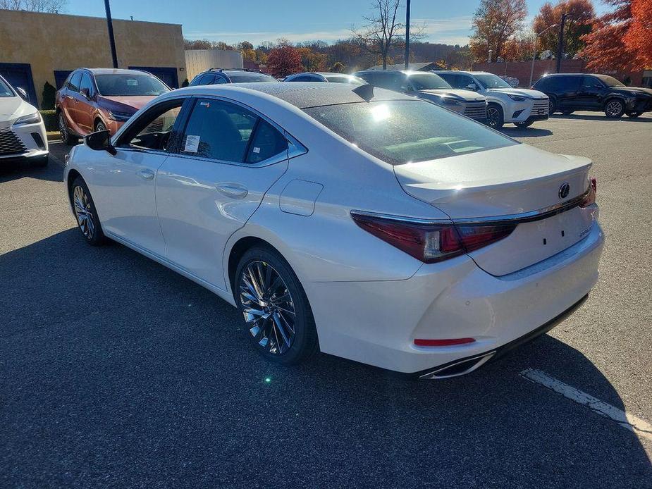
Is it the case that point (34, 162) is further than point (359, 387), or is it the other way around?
point (34, 162)

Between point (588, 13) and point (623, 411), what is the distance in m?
80.5

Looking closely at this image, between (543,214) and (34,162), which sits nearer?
(543,214)

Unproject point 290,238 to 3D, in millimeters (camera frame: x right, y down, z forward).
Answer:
(-189, -31, 2656)

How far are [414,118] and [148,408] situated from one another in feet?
7.77

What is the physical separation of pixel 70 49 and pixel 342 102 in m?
27.4

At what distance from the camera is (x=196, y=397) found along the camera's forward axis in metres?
2.81

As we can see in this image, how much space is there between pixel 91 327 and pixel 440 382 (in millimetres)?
2430

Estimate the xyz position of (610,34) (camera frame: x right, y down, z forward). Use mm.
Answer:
(21670, -15997, 38625)

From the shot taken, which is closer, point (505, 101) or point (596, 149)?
point (596, 149)

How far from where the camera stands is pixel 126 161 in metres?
4.24

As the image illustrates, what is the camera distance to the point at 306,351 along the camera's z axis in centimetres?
287

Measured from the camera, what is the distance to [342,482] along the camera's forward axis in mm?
2213

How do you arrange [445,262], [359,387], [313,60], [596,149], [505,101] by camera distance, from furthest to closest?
[313,60] → [505,101] → [596,149] → [359,387] → [445,262]

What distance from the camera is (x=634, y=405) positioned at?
2.65 m

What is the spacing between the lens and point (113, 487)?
2191 millimetres

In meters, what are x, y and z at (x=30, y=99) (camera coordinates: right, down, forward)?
(-14.39, -7.06, 24.67)

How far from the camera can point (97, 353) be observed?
326 centimetres

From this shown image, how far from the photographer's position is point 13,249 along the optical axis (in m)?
5.25

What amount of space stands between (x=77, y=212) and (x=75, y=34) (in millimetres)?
24903

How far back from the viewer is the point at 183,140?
3721 millimetres

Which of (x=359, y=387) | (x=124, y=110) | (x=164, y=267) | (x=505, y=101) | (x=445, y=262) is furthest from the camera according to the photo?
(x=505, y=101)

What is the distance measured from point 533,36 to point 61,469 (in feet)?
262
